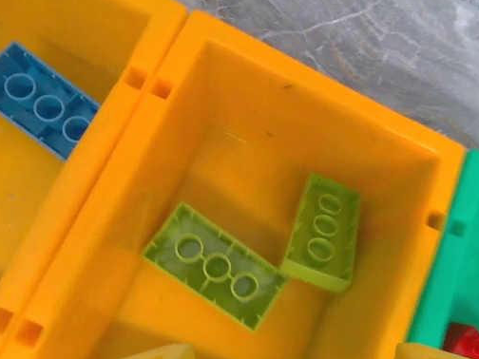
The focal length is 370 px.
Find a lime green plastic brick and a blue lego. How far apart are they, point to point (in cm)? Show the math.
Lime green plastic brick: at (202, 256), depth ≈ 17.4 cm
Blue lego: at (21, 86), depth ≈ 17.3 cm
Offset in the image plane ≈ 11.7 cm
Depth offset = 17.4 - 17.3 = 0.1 cm
Distance = sqrt(offset in the image plane^2 + depth offset^2) = sqrt(11.7^2 + 0.1^2) = 11.7 cm
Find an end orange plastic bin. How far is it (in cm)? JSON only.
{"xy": [230, 129], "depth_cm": 19.9}
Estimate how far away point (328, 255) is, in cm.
18.2
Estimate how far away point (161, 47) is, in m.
0.131
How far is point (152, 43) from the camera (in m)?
0.131
